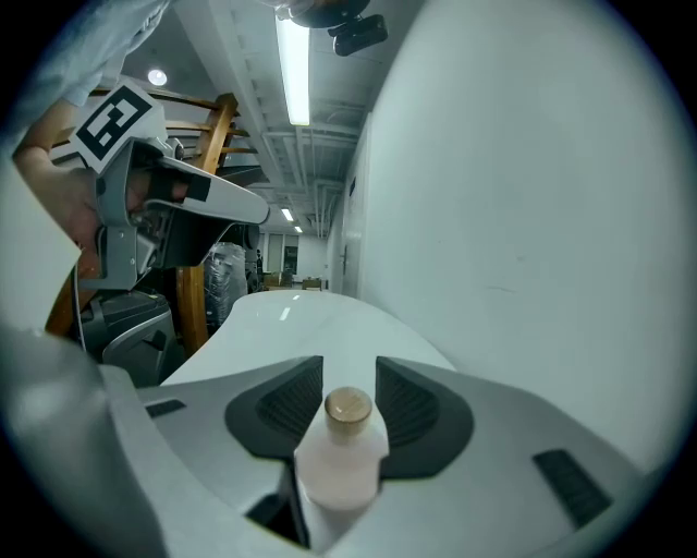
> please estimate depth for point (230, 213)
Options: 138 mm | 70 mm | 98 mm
138 mm
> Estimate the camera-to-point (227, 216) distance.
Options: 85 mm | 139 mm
139 mm
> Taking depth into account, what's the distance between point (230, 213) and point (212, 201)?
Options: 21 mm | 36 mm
21 mm
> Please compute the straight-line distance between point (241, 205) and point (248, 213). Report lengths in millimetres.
11 mm
